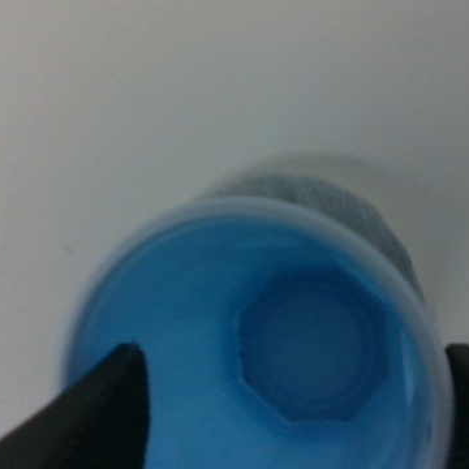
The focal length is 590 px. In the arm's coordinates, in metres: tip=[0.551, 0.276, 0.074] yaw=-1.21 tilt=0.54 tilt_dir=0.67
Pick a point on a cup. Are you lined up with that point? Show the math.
Cup: at (270, 345)
Spot straight below the gripper: (312, 376)
Gap right in the picture: about -0.013 m
Gap up in the picture: about 0.009 m
Picture right, in the arm's axes = (cos(yaw), sin(yaw)) = (cos(-1.21), sin(-1.21)) = (0.353, -0.936)
Picture up, in the arm's axes = (-sin(yaw), cos(yaw)) = (0.936, 0.353)
Move = gap right * picture right + gap up * picture up = -0.013 * (0.353, -0.936) + 0.009 * (0.936, 0.353) = (0.004, 0.015) m
Goal = tip + move = (0.551, 0.276) + (0.004, 0.015) = (0.555, 0.291) m
Distance to move = sqrt(0.004^2 + 0.015^2) = 0.016 m
Lined up (within 0.02 m)? 0.016 < 0.02, so yes
